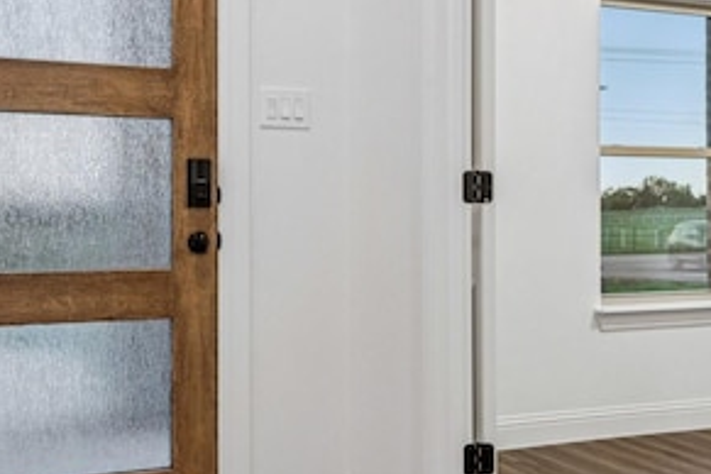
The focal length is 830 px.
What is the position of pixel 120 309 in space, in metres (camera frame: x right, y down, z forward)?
(-0.70, 0.21, 2.40)

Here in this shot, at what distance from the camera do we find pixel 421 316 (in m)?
2.31

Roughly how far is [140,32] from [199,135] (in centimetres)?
35

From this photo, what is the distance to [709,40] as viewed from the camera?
434 centimetres

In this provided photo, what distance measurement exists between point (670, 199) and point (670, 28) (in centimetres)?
84

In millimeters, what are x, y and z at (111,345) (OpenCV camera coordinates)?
(-728, 323, 2413)

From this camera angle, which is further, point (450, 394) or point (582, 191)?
point (582, 191)

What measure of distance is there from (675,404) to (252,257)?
2.50 metres

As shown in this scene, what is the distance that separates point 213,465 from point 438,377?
777 mm

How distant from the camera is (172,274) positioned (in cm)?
248

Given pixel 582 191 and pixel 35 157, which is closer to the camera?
pixel 35 157

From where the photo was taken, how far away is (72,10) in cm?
235

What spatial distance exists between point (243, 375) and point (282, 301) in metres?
0.26

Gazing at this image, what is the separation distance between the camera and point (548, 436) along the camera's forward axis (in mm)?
3805

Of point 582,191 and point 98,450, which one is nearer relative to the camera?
point 98,450

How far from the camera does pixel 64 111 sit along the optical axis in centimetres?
233

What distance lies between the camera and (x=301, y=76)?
2.66 metres

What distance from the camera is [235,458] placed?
2548mm

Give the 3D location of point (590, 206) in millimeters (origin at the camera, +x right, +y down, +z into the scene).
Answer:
(1058, -140, 3905)

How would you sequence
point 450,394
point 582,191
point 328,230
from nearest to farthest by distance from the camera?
point 450,394 → point 328,230 → point 582,191

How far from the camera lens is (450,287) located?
2.27m

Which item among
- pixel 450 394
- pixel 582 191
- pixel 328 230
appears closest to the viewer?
pixel 450 394

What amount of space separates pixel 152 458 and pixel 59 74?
46.0 inches
